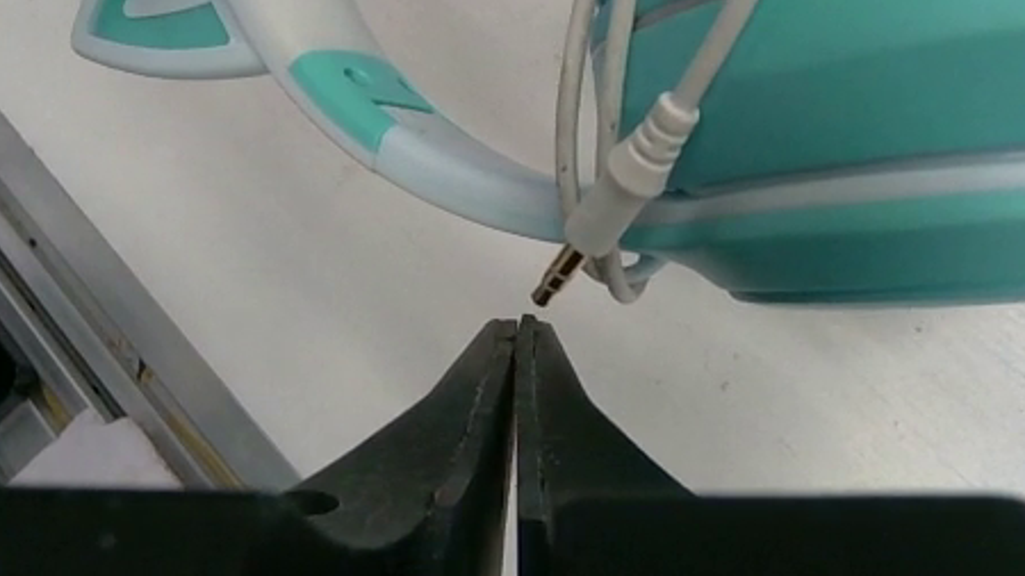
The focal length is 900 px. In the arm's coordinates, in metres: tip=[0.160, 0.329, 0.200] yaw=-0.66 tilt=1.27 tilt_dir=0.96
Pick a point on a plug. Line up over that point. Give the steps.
Plug: pixel (611, 201)
Going straight down, the gripper lands at: (619, 479)
Error right in the image ~ 0.020 m
Error up in the image ~ 0.003 m
Image right, in the arm's axes = (cos(yaw), sin(yaw)) = (cos(-0.66), sin(-0.66)) = (0.790, -0.613)
Image up, in the arm's axes = (-sin(yaw), cos(yaw)) = (0.613, 0.790)
Move = error right * image right + error up * image up = 0.020 * (0.790, -0.613) + 0.003 * (0.613, 0.790) = (0.018, -0.010) m
Target = tip + move = (0.160, 0.329) + (0.018, -0.010) = (0.178, 0.319) m
Length of the move = sqrt(0.018**2 + (-0.010)**2) = 0.021 m
Already lined up (within 0.02 m)? 0.021 >= 0.02, so no
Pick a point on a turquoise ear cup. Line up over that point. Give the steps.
Turquoise ear cup: pixel (964, 28)
Going straight down, the gripper lands at: (619, 479)
Error right in the image ~ 0.056 m
Error up in the image ~ 0.009 m
Image right, in the arm's axes = (cos(yaw), sin(yaw)) = (cos(-0.66), sin(-0.66)) = (0.790, -0.613)
Image up, in the arm's axes = (-sin(yaw), cos(yaw)) = (0.613, 0.790)
Move = error right * image right + error up * image up = 0.056 * (0.790, -0.613) + 0.009 * (0.613, 0.790) = (0.050, -0.027) m
Target = tip + move = (0.160, 0.329) + (0.050, -0.027) = (0.210, 0.302) m
Length of the move = sqrt(0.050**2 + (-0.027)**2) = 0.057 m
Already lined up (within 0.02 m)? 0.057 >= 0.02, so no
